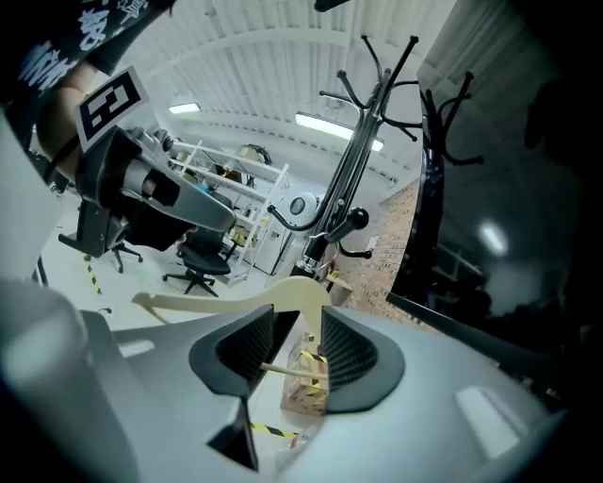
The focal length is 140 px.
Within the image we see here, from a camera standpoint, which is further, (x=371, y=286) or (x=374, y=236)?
(x=374, y=236)

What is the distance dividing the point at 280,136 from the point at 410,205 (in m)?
2.516

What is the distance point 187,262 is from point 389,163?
2.888 metres

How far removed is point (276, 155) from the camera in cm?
247.8

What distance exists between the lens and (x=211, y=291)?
4.279ft

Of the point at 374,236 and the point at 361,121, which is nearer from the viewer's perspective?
the point at 361,121

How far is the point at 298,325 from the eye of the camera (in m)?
1.601

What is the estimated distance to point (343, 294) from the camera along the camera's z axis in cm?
211.7

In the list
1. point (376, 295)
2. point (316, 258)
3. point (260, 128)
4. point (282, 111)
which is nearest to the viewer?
point (316, 258)

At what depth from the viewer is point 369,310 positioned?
128.5 centimetres

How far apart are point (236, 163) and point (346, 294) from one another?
2.707 meters

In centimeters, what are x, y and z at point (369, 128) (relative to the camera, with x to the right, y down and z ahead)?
(15.0, -23.5, 24.1)

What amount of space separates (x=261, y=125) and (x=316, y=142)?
1.123m

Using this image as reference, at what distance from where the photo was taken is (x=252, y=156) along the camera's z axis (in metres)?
1.959

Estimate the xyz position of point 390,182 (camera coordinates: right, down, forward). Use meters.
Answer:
(1.589, -0.987, 2.145)

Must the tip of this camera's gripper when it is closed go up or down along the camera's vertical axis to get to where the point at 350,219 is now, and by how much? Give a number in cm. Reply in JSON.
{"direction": "up", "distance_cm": 7.1}

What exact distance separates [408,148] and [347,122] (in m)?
0.898

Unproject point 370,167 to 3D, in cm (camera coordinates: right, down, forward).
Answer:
(124.3, -124.9, 218.2)

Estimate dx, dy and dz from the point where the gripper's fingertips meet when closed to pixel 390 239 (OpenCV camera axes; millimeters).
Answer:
(1114, -53, 1454)

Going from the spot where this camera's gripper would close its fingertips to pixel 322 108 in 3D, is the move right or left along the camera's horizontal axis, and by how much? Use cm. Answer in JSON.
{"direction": "right", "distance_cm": 32.0}

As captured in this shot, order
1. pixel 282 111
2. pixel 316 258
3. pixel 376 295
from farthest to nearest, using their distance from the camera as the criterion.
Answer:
pixel 282 111
pixel 376 295
pixel 316 258

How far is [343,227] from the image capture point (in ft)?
0.470

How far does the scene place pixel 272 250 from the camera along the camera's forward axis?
3.047 m

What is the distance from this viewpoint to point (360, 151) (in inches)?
9.68

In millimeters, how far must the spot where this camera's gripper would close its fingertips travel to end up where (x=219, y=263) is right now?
1464

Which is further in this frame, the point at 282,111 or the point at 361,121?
the point at 282,111

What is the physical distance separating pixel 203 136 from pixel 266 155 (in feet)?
6.928
